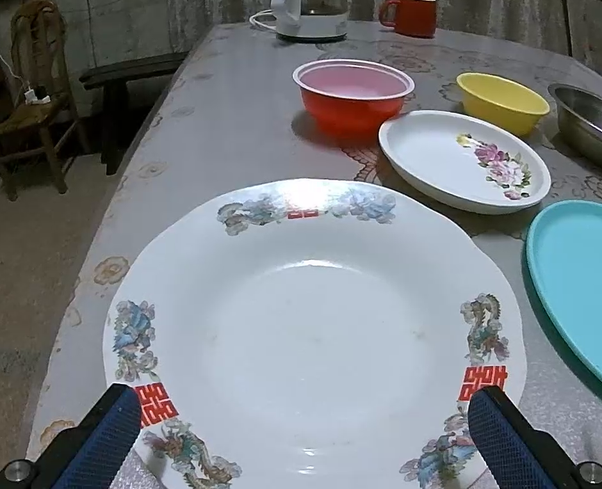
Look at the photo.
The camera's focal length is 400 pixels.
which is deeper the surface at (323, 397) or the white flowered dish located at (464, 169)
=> Looks like the white flowered dish located at (464, 169).
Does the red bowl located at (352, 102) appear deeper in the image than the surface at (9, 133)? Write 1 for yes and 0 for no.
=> 0
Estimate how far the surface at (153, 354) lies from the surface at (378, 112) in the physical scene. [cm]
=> The distance is about 26.9cm.
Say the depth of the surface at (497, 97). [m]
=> Looks like 0.430m.
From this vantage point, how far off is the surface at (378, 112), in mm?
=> Around 328mm.
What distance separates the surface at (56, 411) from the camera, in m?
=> Estimated at 0.167m.
